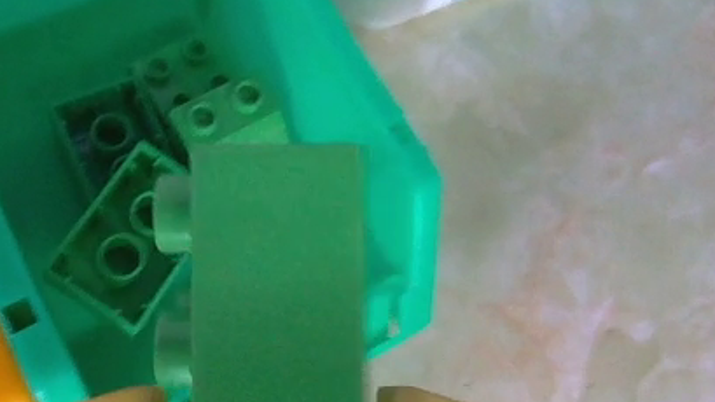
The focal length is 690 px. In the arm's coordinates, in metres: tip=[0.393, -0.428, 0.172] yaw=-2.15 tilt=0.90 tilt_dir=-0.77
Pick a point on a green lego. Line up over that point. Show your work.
Green lego: at (278, 322)
Where the gripper would land: (270, 376)
Offset right in the picture ~ -0.006 m
Offset up in the picture ~ 0.003 m
Picture right, in the arm's axes = (cos(yaw), sin(yaw)) = (cos(-2.15), sin(-2.15)) = (-0.547, -0.837)
Picture up, in the arm's axes = (-sin(yaw), cos(yaw)) = (0.837, -0.547)
Move = offset right * picture right + offset up * picture up = -0.006 * (-0.547, -0.837) + 0.003 * (0.837, -0.547) = (0.006, 0.003) m
Target = tip + move = (0.393, -0.428) + (0.006, 0.003) = (0.399, -0.425) m
Distance to move = sqrt(0.006**2 + 0.003**2) = 0.007 m
Already lined up (within 0.02 m)? 0.007 < 0.02, so yes
